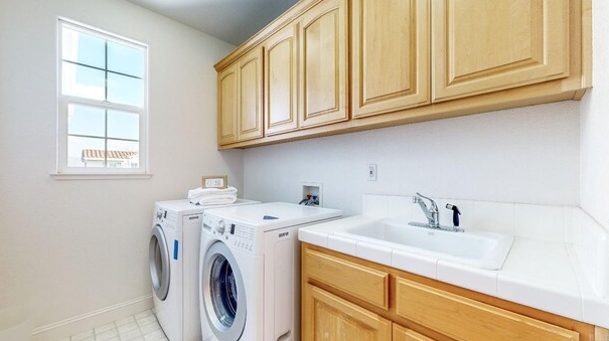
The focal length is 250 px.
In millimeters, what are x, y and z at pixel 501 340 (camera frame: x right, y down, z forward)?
(537, 464, 696)

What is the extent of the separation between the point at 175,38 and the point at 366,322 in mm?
2691

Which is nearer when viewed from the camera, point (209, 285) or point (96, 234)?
point (209, 285)

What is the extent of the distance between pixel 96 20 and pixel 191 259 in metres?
1.96

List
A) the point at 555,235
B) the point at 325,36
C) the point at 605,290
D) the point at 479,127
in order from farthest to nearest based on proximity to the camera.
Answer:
the point at 325,36 > the point at 479,127 > the point at 555,235 > the point at 605,290

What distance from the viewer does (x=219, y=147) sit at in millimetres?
2608

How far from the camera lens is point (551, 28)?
84 cm

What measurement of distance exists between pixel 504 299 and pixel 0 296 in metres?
2.70

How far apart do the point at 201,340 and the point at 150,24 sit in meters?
2.59

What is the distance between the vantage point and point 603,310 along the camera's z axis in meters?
0.58

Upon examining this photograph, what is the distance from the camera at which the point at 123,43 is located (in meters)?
2.13

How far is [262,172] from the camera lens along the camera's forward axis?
261 centimetres

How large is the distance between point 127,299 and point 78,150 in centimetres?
127

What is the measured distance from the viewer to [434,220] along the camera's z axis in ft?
4.30

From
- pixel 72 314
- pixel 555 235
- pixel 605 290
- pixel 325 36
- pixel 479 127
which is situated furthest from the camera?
pixel 72 314

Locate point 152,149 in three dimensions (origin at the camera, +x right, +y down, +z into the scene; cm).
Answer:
(-133, -18, 222)

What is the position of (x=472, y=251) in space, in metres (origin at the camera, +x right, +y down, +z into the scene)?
(0.77, 0.37, 1.17)

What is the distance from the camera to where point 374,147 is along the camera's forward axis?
169 cm

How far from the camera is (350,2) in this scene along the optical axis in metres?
1.42

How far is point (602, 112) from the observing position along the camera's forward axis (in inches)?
27.5

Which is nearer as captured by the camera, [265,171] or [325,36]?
[325,36]

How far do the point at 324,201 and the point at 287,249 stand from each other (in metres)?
0.72

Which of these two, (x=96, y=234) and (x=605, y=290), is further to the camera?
(x=96, y=234)
